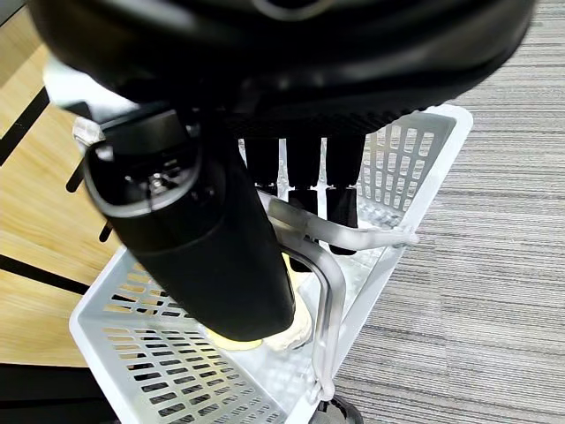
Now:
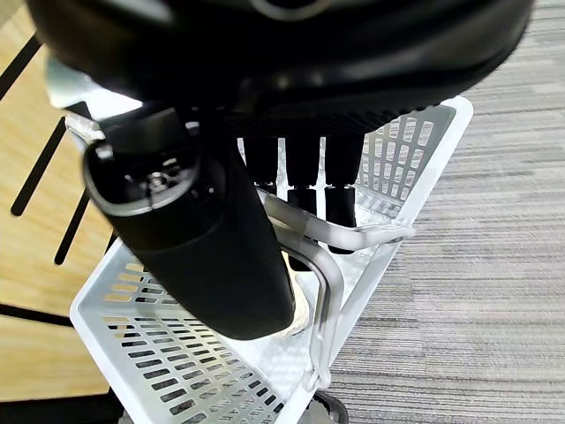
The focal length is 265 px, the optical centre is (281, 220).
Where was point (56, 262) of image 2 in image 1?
[101, 239]
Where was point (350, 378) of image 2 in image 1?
[368, 386]
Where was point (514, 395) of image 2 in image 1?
out of view
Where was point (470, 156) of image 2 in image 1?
[516, 174]
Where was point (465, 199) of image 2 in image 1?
[507, 218]
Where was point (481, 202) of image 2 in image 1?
[524, 223]
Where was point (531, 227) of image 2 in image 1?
out of view
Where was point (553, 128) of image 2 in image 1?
out of view
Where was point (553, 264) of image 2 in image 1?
out of view
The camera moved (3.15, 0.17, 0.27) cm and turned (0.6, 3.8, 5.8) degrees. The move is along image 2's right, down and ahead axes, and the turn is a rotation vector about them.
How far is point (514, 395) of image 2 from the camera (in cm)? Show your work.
Match in image 1: out of view, so can't triangulate
Depth ≈ 45.9 cm
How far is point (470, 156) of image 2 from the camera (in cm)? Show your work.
Match in image 1: (516, 174)
Lens distortion: small
With the camera's turn undone = (516, 174) rotated by (-0.6, -3.8, -5.8) degrees = (481, 158)
Disparity in x = 481 - 470 = 11 px
Pixels from centre = 481 - 281 = 200 px
Depth = (focal length * move right - pixels from centre * move ahead) / disparity = (265 * 3.15 - 200 * 0.27) / 11 = (834.75 - 54) / 11 = 780.75 / 11 = 71.0 cm
